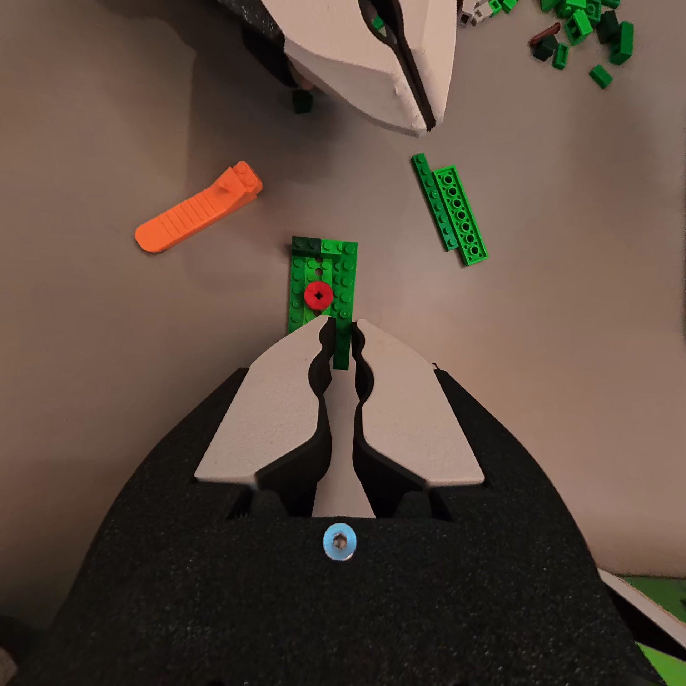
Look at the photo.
Can you tell how far the surface at x=175, y=432 is from the camera?
Answer:
Estimated at 7.2 cm.
What depth would a depth sensor at the camera report for the small green build located at x=297, y=293?
Answer:
About 16.6 cm.
Depth of the orange brick separator located at x=197, y=209 from the viewer?
Answer:
It's roughly 15.8 cm from the lens.
Distance between the orange brick separator located at x=197, y=209 and the small green build located at x=297, y=293 please
Answer:
It's about 7.0 cm.
How much distance separates the camera from the surface at x=574, y=370?
Answer:
I'd say 20.1 cm.
Distance of the surface at x=210, y=647 relative to the surface at x=574, y=370?
Answer:
About 24.3 cm.
How far is the surface at x=175, y=432 from the surface at x=494, y=264?
Answer:
That's roughly 20.3 cm.
The surface at x=66, y=558 — depth?
Answer:
Somewhere near 14.6 cm.
